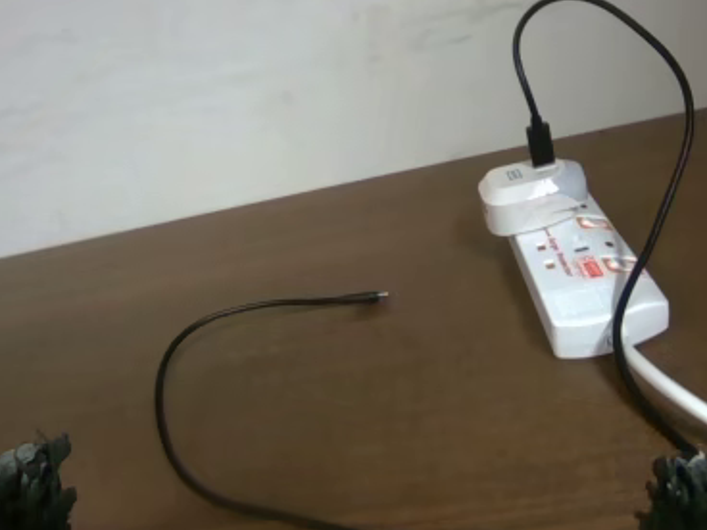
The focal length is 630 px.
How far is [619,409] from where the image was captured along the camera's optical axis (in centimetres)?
30.5

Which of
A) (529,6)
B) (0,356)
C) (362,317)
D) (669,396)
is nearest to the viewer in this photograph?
(669,396)

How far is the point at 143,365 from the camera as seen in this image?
43.7 cm

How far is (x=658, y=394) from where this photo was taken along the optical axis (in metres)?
0.306

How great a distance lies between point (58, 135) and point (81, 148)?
24 mm

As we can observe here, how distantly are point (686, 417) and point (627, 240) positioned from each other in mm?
164

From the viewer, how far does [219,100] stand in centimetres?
58.3

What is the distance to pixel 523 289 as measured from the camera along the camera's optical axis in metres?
0.407

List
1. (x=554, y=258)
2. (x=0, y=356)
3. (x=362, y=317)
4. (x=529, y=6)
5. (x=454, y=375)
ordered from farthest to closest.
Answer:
(x=529, y=6) → (x=0, y=356) → (x=362, y=317) → (x=554, y=258) → (x=454, y=375)

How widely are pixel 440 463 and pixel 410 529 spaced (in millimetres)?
38

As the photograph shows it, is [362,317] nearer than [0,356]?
Yes

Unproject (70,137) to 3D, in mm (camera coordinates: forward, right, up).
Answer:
(604, -274, 124)

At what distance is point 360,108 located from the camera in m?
0.584

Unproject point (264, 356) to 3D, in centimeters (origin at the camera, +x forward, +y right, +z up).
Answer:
(41.4, -5.9, -6.0)

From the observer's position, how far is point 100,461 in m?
0.365

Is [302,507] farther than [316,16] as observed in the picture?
No

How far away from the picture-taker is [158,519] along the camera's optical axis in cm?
31.8

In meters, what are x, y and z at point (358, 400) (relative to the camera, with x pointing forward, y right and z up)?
(0.356, 0.003, -0.077)

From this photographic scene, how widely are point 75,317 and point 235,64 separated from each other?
0.859 feet

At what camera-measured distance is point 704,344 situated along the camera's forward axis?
0.327m

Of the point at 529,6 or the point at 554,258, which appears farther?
the point at 529,6

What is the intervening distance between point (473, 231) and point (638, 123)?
226 mm

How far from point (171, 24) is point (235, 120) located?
100mm
